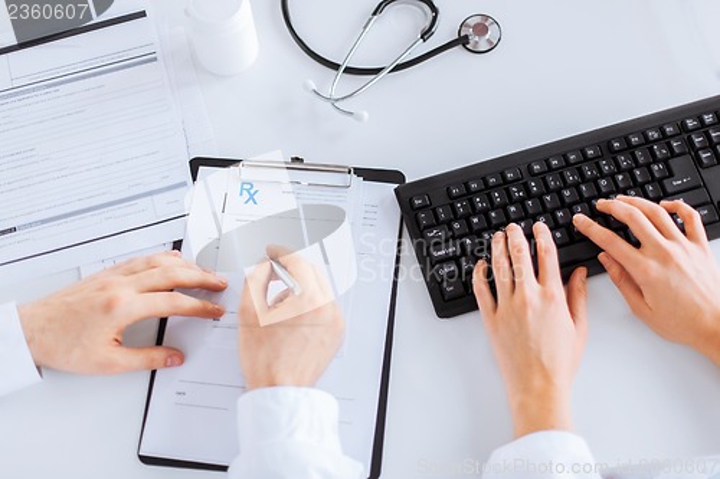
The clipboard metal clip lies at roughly 109 centimetres from the camera.
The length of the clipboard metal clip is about 12 centimetres.
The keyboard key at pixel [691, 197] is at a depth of 106 centimetres.
